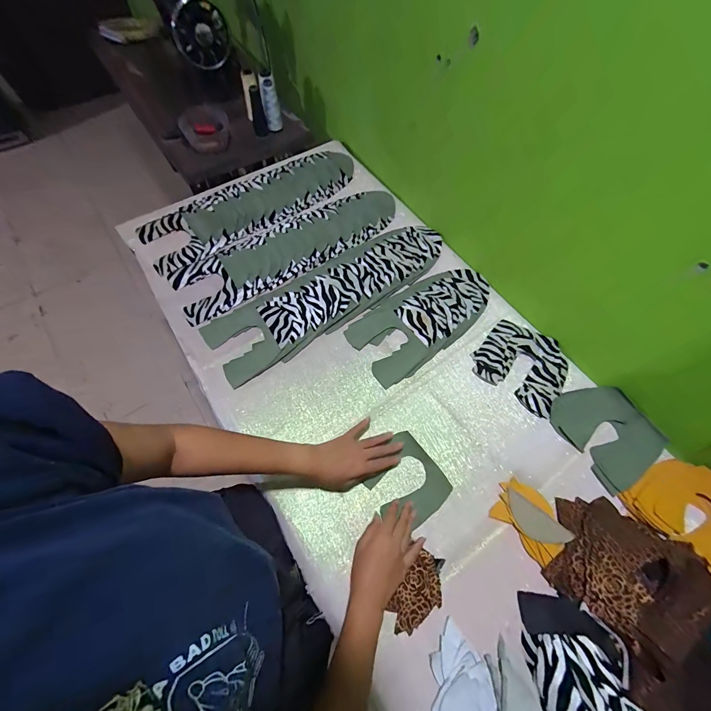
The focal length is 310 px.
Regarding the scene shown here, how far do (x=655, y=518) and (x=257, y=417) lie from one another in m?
0.660

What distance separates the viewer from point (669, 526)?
484 millimetres

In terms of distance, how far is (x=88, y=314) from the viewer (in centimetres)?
152.4

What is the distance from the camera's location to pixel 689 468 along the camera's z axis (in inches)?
20.07

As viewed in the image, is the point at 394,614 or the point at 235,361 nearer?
the point at 394,614

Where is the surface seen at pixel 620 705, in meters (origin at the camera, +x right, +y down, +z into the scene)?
(0.324, 0.427, 0.383)

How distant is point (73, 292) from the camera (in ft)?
4.736

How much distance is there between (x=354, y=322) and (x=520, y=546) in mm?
472

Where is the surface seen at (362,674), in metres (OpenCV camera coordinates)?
(0.008, 0.340, 0.335)

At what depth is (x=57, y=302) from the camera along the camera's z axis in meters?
1.468

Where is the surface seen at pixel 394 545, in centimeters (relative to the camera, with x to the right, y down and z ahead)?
(5.4, 26.2, 43.2)

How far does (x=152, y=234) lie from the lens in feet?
2.300

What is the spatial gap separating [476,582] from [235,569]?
15.05 inches

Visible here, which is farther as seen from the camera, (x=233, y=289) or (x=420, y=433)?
(x=233, y=289)

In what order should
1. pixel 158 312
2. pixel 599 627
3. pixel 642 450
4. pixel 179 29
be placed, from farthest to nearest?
pixel 158 312
pixel 179 29
pixel 642 450
pixel 599 627

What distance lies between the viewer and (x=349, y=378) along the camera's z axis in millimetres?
597

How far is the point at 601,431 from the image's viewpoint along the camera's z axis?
0.562 meters

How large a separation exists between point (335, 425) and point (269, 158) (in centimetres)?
83.5

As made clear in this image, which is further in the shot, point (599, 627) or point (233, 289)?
point (233, 289)

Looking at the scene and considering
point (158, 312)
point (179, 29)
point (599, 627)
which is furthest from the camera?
point (158, 312)

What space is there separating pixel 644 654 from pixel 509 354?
0.443 metres

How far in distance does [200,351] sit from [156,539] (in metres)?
0.411

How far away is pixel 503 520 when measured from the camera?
500mm
